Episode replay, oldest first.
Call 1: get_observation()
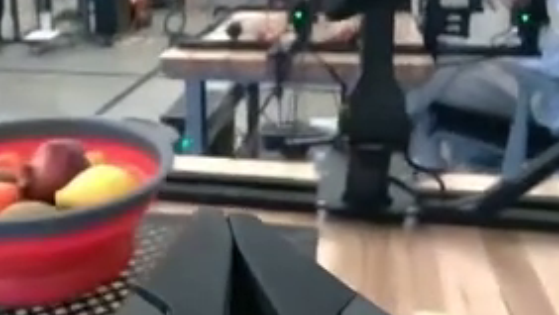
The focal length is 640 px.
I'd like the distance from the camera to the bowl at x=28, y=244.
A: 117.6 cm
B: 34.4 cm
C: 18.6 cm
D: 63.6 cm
B: 34.4 cm

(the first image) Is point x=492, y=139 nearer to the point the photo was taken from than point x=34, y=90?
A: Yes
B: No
A: Yes

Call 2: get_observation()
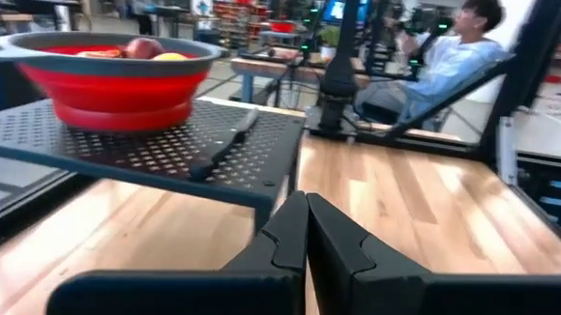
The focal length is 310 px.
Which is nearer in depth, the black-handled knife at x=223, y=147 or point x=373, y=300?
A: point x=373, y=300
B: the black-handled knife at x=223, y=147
A: point x=373, y=300

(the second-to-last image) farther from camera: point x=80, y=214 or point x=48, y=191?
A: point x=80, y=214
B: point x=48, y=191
B: point x=48, y=191

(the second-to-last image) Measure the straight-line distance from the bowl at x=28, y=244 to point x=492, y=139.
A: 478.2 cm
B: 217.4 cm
B: 217.4 cm

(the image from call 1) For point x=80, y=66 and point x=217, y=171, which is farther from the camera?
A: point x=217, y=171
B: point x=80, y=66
B: point x=80, y=66

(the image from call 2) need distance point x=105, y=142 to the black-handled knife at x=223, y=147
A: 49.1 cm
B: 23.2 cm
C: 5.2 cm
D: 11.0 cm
D: 11.0 cm

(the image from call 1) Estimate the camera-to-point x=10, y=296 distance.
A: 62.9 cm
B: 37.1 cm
B: 37.1 cm

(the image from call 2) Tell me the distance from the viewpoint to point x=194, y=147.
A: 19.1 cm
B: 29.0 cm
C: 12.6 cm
B: 29.0 cm

